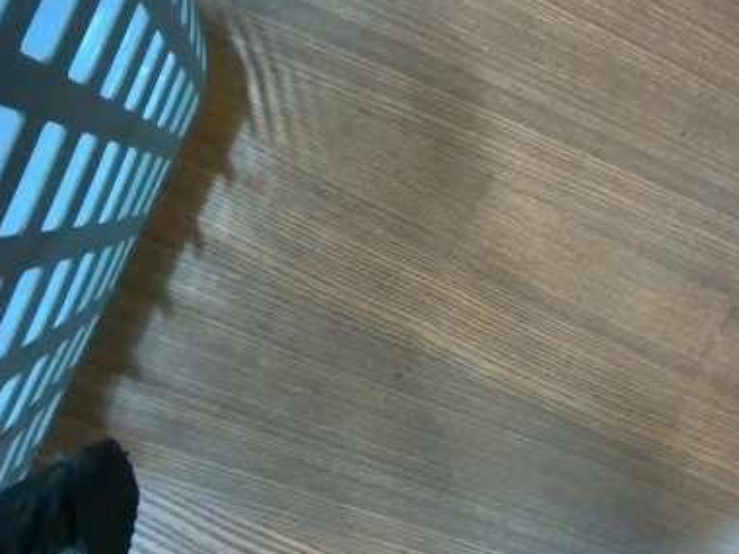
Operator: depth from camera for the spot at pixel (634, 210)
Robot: roughly 34.0 cm
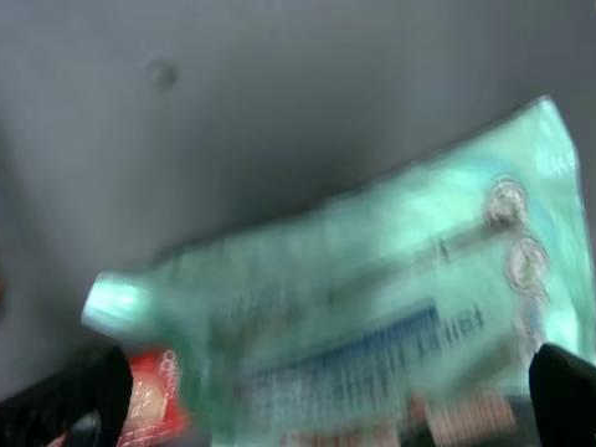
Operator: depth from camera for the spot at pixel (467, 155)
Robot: roughly 10.8 cm
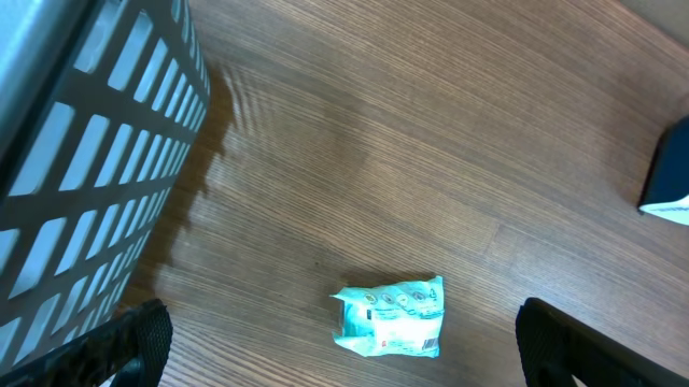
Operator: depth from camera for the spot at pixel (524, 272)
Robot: roughly 37.8 cm
